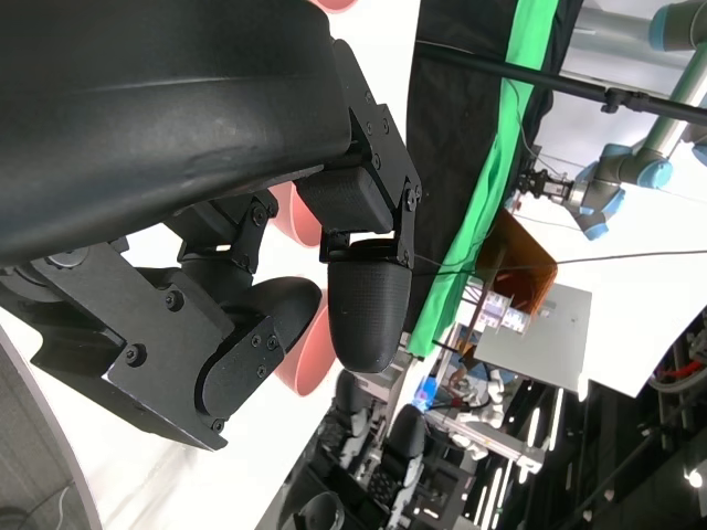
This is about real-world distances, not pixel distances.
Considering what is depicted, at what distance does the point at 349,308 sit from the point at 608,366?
2683mm

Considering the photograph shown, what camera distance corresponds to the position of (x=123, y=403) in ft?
0.288

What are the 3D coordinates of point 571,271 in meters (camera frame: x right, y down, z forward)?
(1.024, 0.030, 2.105)

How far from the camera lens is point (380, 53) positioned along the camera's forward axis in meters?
0.484

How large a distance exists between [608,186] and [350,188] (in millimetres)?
1295

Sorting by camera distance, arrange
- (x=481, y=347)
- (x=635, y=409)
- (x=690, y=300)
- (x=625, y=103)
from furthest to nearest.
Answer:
(x=635, y=409) → (x=690, y=300) → (x=481, y=347) → (x=625, y=103)

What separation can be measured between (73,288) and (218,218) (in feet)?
0.185

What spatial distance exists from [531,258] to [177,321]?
1177 millimetres

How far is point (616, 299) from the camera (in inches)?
83.34

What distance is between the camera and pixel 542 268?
3.710ft

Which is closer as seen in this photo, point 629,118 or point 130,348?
point 130,348

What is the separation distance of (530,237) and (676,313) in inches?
53.13

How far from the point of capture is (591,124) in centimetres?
166.7

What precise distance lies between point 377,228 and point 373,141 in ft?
0.081

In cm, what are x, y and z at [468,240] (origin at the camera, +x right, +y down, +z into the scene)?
(25.2, -5.7, 100.8)

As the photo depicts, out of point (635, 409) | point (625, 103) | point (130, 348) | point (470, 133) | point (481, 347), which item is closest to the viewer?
point (130, 348)

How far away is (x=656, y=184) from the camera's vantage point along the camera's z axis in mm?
1108

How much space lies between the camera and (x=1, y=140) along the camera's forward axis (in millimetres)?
53

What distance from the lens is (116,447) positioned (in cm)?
32.4

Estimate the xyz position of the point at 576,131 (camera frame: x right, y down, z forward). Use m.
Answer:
(0.852, -0.524, 1.712)

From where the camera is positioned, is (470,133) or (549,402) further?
(549,402)

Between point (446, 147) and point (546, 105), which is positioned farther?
point (546, 105)

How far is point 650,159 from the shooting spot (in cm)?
109.6
